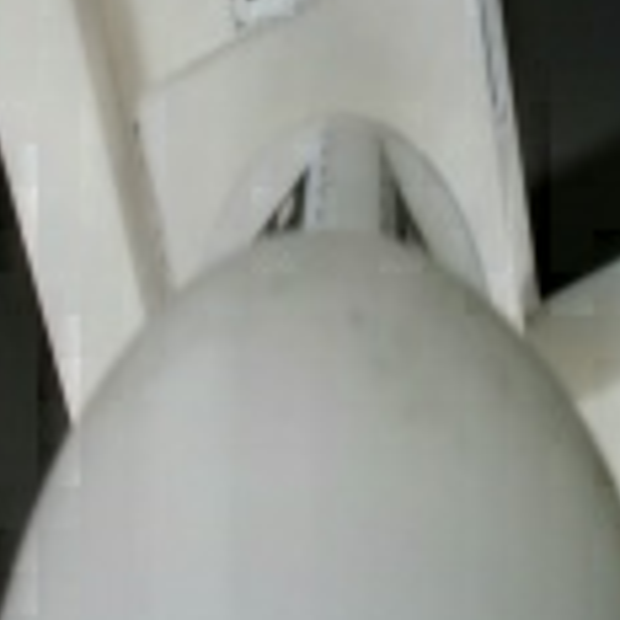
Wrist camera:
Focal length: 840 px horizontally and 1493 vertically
does pixel (585, 13) sit closer to the lens than pixel (505, 301) does no
Need depth of pixel (563, 66) from the camera. Reply in plain English. The camera's distance to pixel (563, 66) comes out to 20.4 centimeters.
Looking at this photo, what's the depth of pixel (542, 45)? Reply in plain English. The image puts pixel (542, 45) at a depth of 20.3 centimeters.
distance camera pixel (157, 40)
Reply in plain English. From the viewpoint of this photo, pixel (157, 40) is 18.1 centimeters away.
Need depth of pixel (227, 157) from the camera. Reply in plain English. In this image, the depth of pixel (227, 157) is roughly 13.8 centimeters.
Estimate how far from the lens pixel (574, 387) is. Reply in plain English. In camera coordinates, pixel (574, 387) has a depth of 19.1 centimeters.
